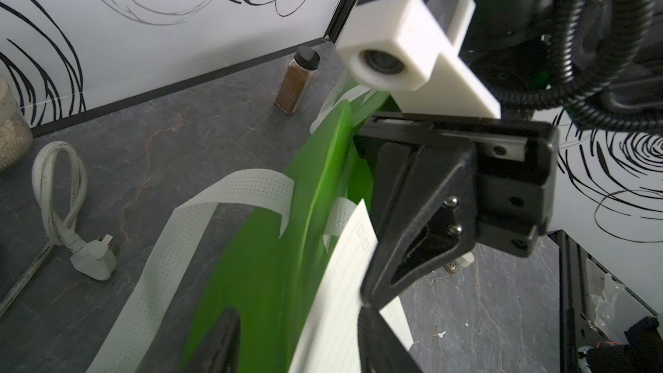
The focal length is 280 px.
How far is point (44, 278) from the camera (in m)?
0.262
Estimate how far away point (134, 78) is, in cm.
43.1
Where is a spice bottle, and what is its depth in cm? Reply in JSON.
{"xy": [302, 69], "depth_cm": 46.4}
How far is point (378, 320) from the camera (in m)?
0.084
